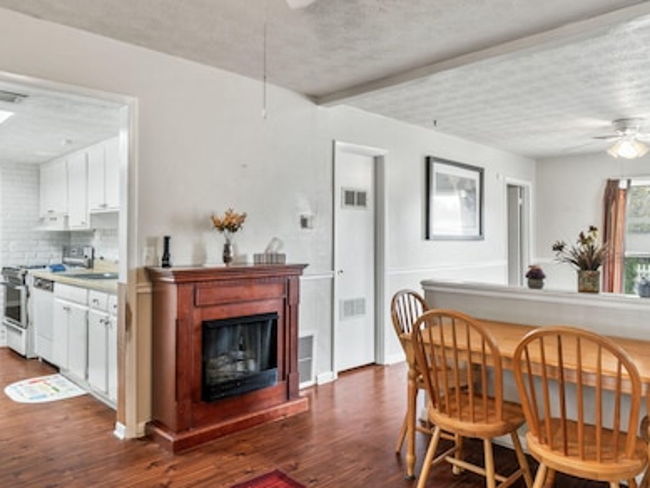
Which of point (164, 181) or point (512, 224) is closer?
point (164, 181)

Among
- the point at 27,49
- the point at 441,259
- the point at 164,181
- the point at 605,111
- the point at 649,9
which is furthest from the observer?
the point at 441,259

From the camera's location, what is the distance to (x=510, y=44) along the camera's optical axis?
302 centimetres

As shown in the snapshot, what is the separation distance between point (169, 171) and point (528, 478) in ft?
9.50

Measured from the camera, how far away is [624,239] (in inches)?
254

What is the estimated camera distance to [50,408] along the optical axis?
150 inches

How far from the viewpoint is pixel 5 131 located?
16.6ft

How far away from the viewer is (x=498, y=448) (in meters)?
3.00

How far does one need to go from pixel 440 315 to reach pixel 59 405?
3222 mm

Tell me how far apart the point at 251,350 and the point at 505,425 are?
1978 millimetres

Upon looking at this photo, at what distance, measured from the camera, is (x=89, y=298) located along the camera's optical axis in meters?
4.04

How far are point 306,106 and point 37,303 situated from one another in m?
3.36

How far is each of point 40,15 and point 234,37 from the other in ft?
3.46

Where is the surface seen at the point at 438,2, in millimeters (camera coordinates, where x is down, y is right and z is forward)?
(-1256, 603, 2606)

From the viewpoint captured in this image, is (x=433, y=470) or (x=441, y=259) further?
(x=441, y=259)

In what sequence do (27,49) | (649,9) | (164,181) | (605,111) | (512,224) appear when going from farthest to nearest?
1. (512,224)
2. (605,111)
3. (164,181)
4. (27,49)
5. (649,9)

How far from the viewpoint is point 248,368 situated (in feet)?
11.7

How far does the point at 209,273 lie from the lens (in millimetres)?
3253

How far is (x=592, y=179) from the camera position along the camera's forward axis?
267 inches

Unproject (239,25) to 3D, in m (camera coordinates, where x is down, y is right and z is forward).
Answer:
(-1.27, -0.49, 2.99)

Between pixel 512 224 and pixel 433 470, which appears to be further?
pixel 512 224

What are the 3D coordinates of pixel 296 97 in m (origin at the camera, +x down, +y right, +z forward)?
(-1.23, -0.23, 4.26)

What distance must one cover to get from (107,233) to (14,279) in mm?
1135
